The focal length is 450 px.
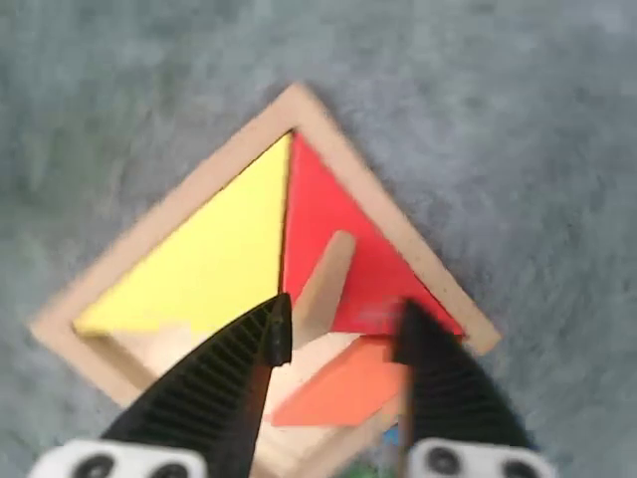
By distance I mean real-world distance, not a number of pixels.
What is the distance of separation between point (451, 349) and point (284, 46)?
0.341ft

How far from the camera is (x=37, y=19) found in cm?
13.8

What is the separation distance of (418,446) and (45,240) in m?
0.138

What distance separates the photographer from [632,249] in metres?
0.176

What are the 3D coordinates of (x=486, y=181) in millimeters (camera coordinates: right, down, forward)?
(62, -19, 163)

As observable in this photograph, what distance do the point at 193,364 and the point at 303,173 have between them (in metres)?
0.076

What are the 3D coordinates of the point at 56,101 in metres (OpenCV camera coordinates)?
(-0.081, -0.042, 0.144)

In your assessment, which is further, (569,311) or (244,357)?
(569,311)

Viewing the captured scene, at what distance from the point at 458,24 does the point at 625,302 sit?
12.9 cm

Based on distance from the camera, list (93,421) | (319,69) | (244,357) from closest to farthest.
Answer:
(244,357)
(319,69)
(93,421)

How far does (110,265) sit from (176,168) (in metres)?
0.039

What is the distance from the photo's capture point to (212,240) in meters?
0.154

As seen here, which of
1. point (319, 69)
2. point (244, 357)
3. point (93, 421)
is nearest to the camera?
point (244, 357)

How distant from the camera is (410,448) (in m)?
0.077

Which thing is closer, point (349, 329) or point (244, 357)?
point (244, 357)

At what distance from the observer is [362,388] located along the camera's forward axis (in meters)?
0.172

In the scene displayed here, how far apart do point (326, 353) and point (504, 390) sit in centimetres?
8.0

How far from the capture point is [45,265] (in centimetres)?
15.7

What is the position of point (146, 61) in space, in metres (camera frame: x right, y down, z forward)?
(-0.053, -0.055, 0.144)

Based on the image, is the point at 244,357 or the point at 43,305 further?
the point at 43,305

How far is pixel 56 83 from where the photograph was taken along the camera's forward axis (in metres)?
0.143

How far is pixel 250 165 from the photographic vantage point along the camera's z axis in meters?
0.150

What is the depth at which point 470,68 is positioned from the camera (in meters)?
0.151
